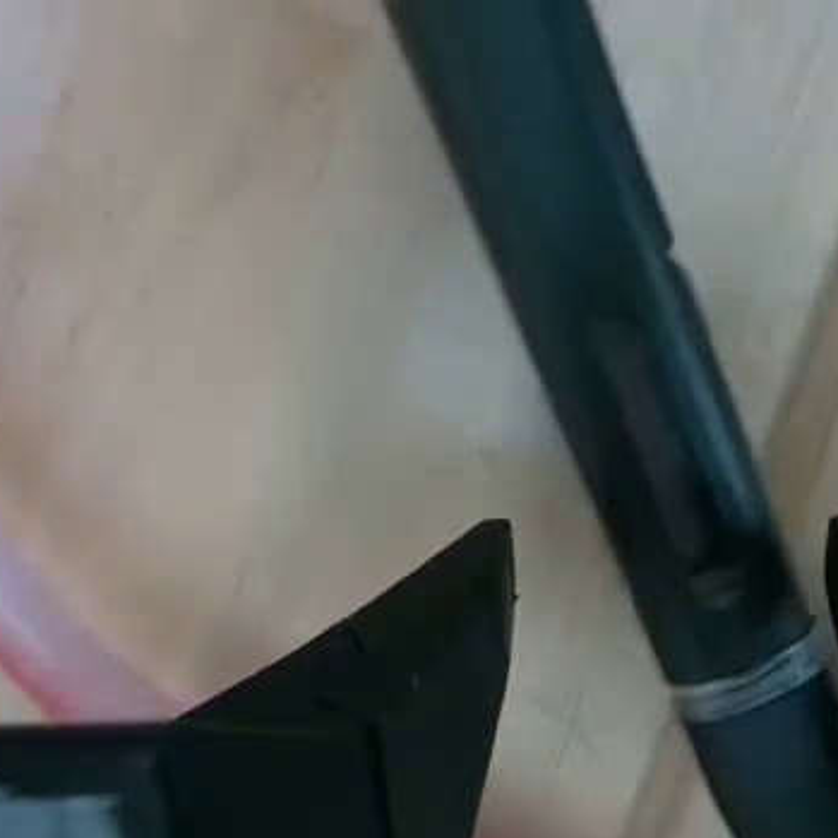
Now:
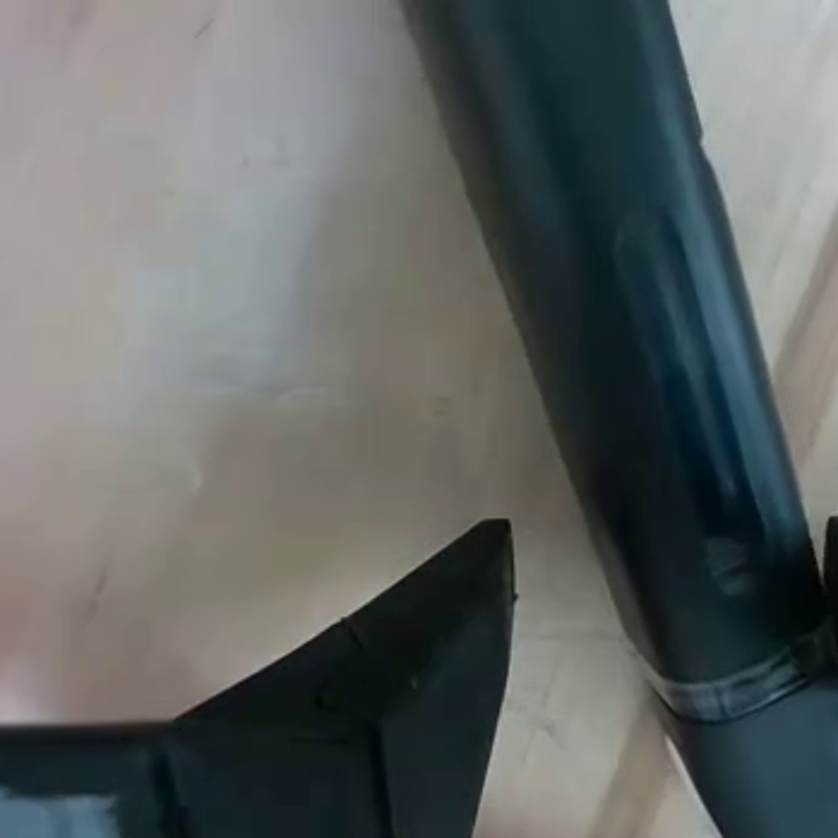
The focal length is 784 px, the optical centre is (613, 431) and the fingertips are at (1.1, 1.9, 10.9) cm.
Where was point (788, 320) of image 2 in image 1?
[787, 370]
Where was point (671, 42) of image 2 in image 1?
[634, 159]
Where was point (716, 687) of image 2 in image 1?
[710, 692]
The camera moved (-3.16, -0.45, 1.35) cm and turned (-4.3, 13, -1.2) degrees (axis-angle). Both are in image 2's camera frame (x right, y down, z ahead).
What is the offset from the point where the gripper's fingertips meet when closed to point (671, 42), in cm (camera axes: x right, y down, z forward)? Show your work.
Match in image 1: (634, 159)
Lens distortion: small
Corrected for the turn = (634, 159) rotated by (4.3, -13, 1.2) degrees = (459, 83)
Parallax in x = 459 - 671 = -212 px
Pixels from centre = 459 - 613 = -154 px
Depth = (focal length * move right - pixels from centre * move ahead) / parallax = (784 * (-3.16) - (-154) * 1.35) / (-212) = (-2477.44 - (-207.9)) / (-212) = -2269.54 / (-212) = 10.7 cm
Right of the camera = (x - centre x) * depth / focal length = (671 - 613) * 10.7 / 784 = 0.8 cm
Down from the camera = (y - centre y) * depth / focal length = (42 - 431) * 10.7 / 784 = -5.3 cm
Offset = (right, down, depth) - fingertips = (0.8, -5.3, 10.7) - (1.1, 1.9, 10.9) = (-0.3, -7.2, -0.2) cm
Would the fingertips close on that exact spot? no
